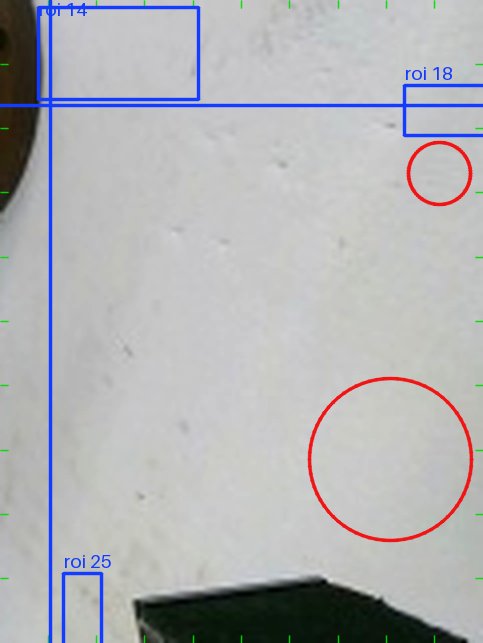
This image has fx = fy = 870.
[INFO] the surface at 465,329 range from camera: 18 centimeters.
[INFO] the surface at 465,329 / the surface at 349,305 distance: 3 centimeters.
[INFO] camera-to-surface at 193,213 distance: 24 centimeters.
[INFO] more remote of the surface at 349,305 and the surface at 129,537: The surface at 129,537.
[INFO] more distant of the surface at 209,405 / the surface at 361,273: The surface at 209,405.
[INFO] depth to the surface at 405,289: 19 centimeters.
